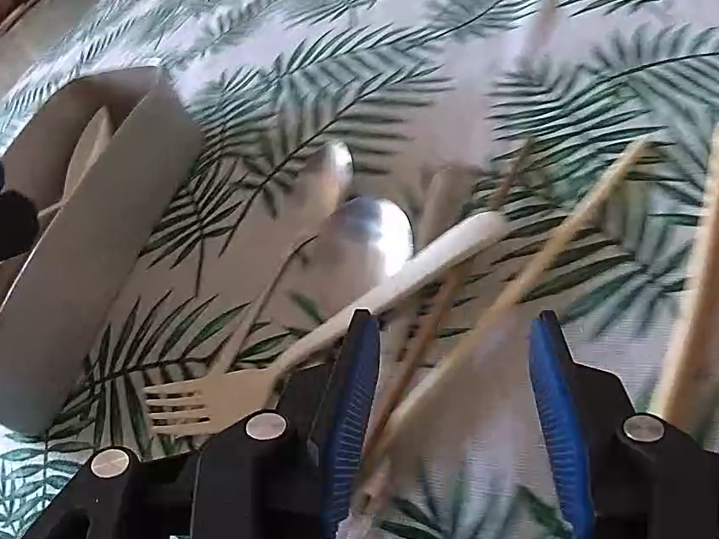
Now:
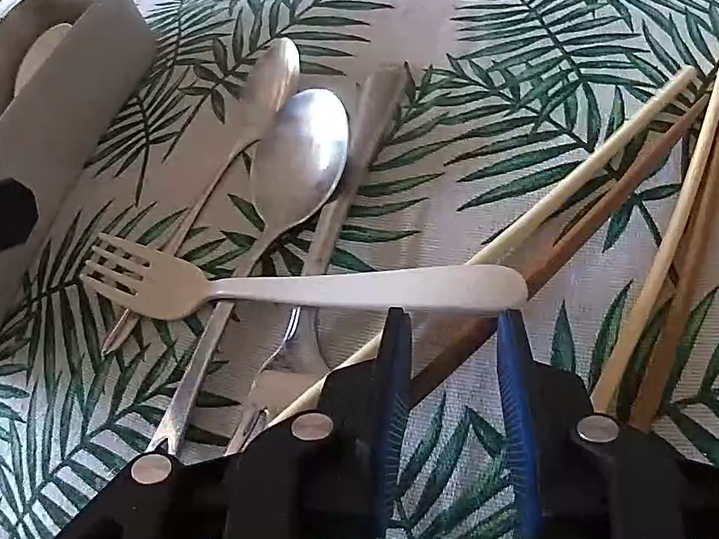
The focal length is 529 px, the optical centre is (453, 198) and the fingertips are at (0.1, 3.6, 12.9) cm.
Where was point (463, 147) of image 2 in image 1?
[506, 248]
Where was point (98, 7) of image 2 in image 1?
[147, 101]
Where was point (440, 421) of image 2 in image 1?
[494, 495]
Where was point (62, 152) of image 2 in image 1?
[115, 238]
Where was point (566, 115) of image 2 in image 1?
[599, 212]
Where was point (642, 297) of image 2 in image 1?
[666, 378]
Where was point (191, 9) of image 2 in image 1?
[234, 100]
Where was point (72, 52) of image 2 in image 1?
[122, 145]
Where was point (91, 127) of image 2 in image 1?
[143, 215]
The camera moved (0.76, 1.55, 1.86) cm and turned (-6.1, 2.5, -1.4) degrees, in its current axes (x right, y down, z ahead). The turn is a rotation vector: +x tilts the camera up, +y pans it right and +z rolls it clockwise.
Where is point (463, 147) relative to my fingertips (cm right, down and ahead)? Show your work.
Match in image 1: (506, 248)
Lens distortion: small
With the camera's turn undone = (506, 248) rotated by (6.1, -2.5, 1.4) degrees = (482, 192)
Parallax in y = 192 - 147 = 45 px
Pixels from centre = 192 - 198 = -6 px
Depth = (focal length · move down - pixels from centre · move ahead) / parallax = (529 · 1.55 - (-6) · 1.86) / 45 = (819.95 - (-11.16)) / 45 = 831.11 / 45 = 18.5 cm
Right of the camera = (x - centre x) · depth / focal length = (463 - 453) · 18.5 / 529 = 0.3 cm
Down from the camera = (y - centre y) · depth / focal length = (147 - 198) · 18.5 / 529 = -1.8 cm
Offset = (right, down, depth) - fingertips = (0.3, -1.8, 18.5) - (0.1, 3.6, 12.9) = (0.2, -5.4, 5.6) cm
Between the fingers? no
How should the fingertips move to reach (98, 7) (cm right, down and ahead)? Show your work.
Match in image 1: (147, 101)
Lens distortion: too large to triangulate
Depth by eye ≈ 20.1 cm
Right of the camera ≈ -17.1 cm
Down from the camera ≈ -9.2 cm
Offset = (right, down, depth) - fingertips = (-17.1, -9.2, 20.1) - (0.1, 3.6, 12.9) = (-17.2, -12.8, 7.2) cm
Between the fingers? no
